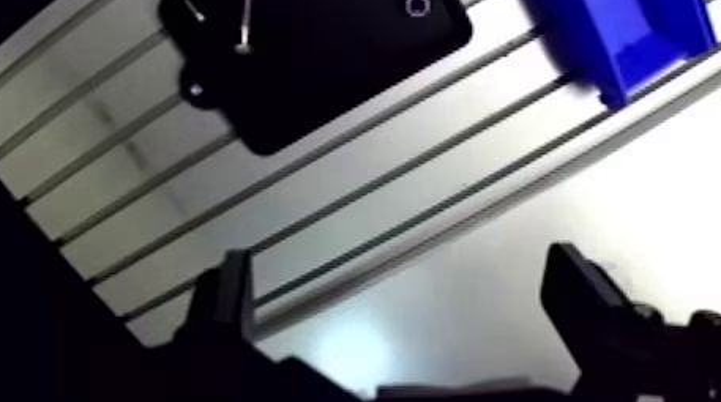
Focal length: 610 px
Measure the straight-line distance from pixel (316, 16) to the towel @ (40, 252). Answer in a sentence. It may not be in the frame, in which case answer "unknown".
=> unknown
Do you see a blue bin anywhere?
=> yep
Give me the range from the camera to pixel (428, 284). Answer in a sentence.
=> From the lens, pixel (428, 284) is about 56 cm away.
